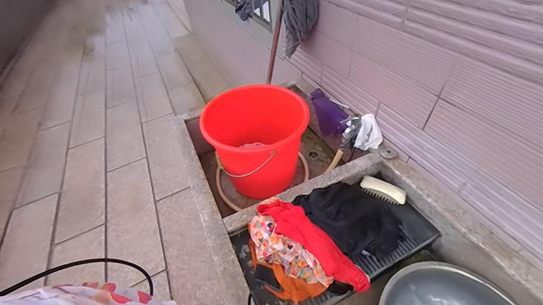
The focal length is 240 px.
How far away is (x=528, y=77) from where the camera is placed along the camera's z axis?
39.8 centimetres

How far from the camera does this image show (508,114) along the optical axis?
1.471 feet

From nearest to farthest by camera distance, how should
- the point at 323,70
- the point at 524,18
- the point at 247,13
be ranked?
the point at 524,18 → the point at 323,70 → the point at 247,13

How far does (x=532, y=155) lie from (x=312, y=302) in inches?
20.09

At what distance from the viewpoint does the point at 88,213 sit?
1.50m

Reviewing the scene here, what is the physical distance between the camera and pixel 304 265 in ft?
1.70

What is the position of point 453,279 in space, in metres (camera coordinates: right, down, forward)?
(0.449, 0.313, 0.595)

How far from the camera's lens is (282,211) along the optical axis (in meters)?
0.56

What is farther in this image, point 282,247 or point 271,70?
point 271,70

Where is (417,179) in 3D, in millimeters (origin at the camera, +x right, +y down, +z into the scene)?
(405, 74, 665)

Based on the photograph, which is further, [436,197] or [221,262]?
[436,197]

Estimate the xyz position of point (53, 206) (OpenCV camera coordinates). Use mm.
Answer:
(-1464, 363, 1619)

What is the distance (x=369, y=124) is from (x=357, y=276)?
43.4cm

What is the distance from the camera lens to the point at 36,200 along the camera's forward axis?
1.59 m

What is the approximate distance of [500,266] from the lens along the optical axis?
1.667 feet

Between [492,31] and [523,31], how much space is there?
0.04 m

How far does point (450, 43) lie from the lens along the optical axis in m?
0.48

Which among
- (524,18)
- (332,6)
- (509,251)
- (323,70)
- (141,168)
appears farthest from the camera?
(141,168)

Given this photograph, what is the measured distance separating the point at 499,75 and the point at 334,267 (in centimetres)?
49.3

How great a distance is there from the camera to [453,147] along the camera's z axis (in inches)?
22.33

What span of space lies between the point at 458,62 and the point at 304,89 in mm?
582

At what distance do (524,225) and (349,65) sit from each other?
589 mm
